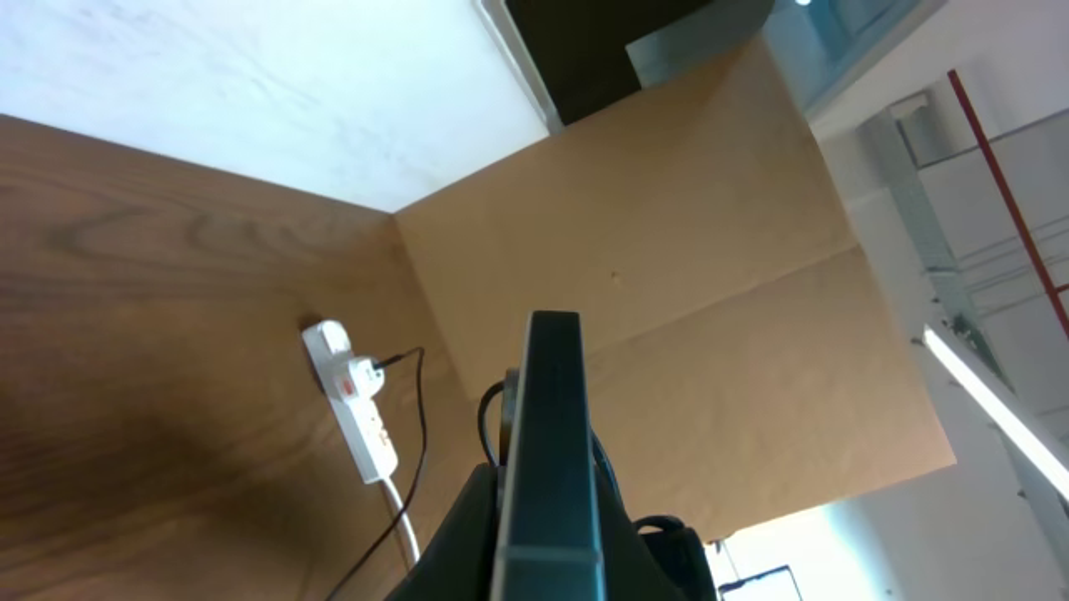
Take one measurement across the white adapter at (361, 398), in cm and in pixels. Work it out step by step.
Real size ~ 20.5 cm
Edges: (327, 321), (393, 471)
Size in the image = sqrt((393 - 327)**2 + (471 - 321)**2) = 164 px
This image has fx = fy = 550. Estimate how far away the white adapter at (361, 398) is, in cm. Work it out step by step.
Distance = focal length * real size / size in the image = 550 * 20.5 / 164 = 68.8 cm
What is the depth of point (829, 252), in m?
0.923
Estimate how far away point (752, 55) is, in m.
0.933
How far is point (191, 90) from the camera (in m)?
0.484
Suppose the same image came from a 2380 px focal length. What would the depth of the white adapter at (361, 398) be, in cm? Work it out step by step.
Distance = focal length * real size / size in the image = 2380 * 20.5 / 164 = 297.5 cm
